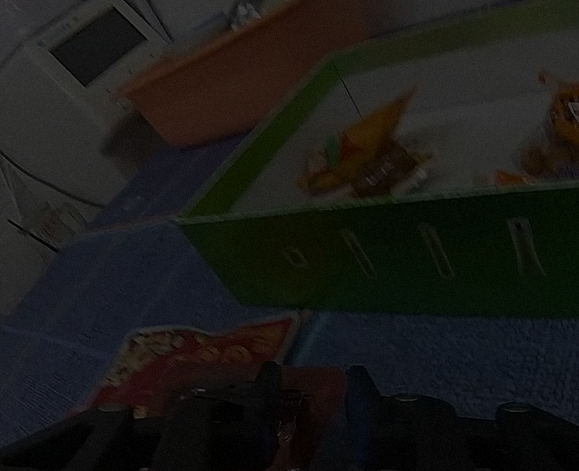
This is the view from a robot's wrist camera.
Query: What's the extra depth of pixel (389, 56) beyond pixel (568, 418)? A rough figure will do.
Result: About 209 millimetres further away.
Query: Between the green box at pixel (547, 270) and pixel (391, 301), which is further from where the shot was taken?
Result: It's pixel (391, 301).
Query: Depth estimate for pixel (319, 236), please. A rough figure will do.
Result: Maybe 214 millimetres.
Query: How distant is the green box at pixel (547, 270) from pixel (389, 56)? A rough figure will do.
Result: ~242 millimetres
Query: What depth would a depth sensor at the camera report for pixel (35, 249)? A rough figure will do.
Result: It's roughly 1111 millimetres from the lens.
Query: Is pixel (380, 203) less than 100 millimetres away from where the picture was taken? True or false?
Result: False
